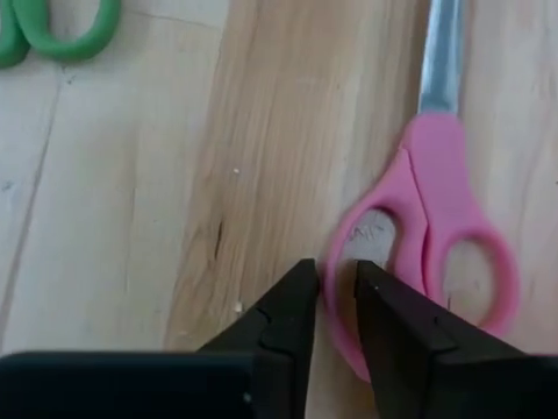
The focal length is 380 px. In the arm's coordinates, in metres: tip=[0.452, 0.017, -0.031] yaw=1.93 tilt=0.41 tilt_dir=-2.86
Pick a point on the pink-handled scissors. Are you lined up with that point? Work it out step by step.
Pink-handled scissors: pixel (422, 193)
Going straight down, the gripper lands at: (336, 275)
Error right in the image: about 0.019 m
Error up in the image: about 0.022 m
Image right, in the arm's axes = (cos(yaw), sin(yaw)) = (cos(1.93), sin(1.93)) = (-0.352, 0.936)
Image up, in the arm's axes = (-sin(yaw), cos(yaw)) = (-0.936, -0.352)
Move = error right * image right + error up * image up = 0.019 * (-0.352, 0.936) + 0.022 * (-0.936, -0.352) = (-0.027, 0.010) m
Goal = tip + move = (0.452, 0.017) + (-0.027, 0.010) = (0.425, 0.027) m
Length of the move = sqrt((-0.027)^2 + 0.010^2) = 0.029 m
Lined up (within 0.02 m)? 0.029 >= 0.02, so no
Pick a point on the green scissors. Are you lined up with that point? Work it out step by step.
Green scissors: pixel (24, 34)
Going straight down, the gripper lands at: (336, 275)
Error right in the image: about -0.073 m
Error up in the image: about 0.057 m
Image right, in the arm's axes = (cos(yaw), sin(yaw)) = (cos(1.93), sin(1.93)) = (-0.352, 0.936)
Image up, in the arm's axes = (-sin(yaw), cos(yaw)) = (-0.936, -0.352)
Move = error right * image right + error up * image up = -0.073 * (-0.352, 0.936) + 0.057 * (-0.936, -0.352) = (-0.028, -0.088) m
Goal = tip + move = (0.452, 0.017) + (-0.028, -0.088) = (0.424, -0.071) m
Length of the move = sqrt((-0.028)^2 + (-0.088)^2) = 0.092 m
Lined up (within 0.02 m)? 0.092 >= 0.02, so no
